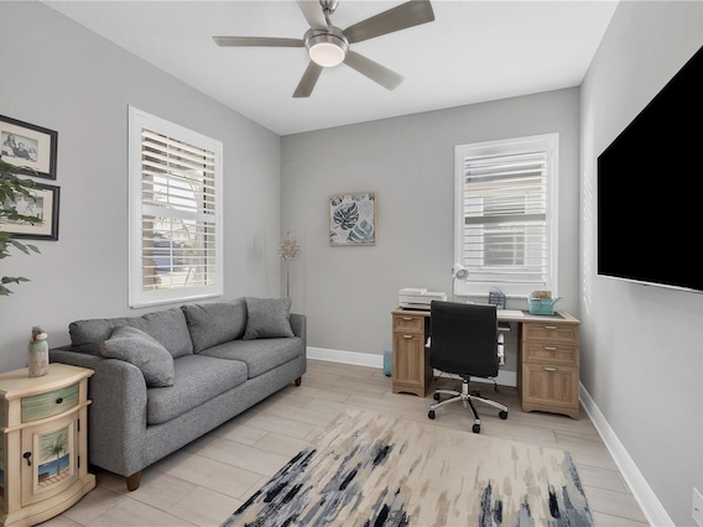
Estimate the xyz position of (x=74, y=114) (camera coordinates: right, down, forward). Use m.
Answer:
(-1.95, -1.06, 2.50)

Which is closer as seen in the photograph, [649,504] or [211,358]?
[649,504]

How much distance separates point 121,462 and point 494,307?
8.34ft

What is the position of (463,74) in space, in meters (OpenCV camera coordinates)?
(1.01, -1.69, 3.08)

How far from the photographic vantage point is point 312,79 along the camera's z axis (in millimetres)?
2525

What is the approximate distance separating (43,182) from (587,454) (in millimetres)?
4009

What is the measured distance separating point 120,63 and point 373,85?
2.10 meters

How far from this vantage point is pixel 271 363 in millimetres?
3046

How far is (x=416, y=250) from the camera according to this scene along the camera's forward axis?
3935mm

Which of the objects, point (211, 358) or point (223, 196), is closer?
point (211, 358)

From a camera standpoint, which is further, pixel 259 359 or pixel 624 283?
pixel 259 359

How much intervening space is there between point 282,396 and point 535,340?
2.31 metres

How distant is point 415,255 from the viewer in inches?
155

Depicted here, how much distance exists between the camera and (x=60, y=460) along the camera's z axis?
1.83 m

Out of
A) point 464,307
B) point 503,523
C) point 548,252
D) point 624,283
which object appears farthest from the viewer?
point 548,252

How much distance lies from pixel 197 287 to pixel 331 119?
243 centimetres

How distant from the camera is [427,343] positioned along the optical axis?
130 inches

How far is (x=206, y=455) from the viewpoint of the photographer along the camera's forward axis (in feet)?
7.58

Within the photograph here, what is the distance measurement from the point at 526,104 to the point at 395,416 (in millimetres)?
3249

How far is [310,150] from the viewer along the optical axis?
452 cm

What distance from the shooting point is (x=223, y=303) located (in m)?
3.42

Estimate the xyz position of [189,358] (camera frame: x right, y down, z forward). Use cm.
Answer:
(-130, 76, 283)

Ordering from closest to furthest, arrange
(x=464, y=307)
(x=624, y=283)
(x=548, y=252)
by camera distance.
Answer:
(x=624, y=283) < (x=464, y=307) < (x=548, y=252)
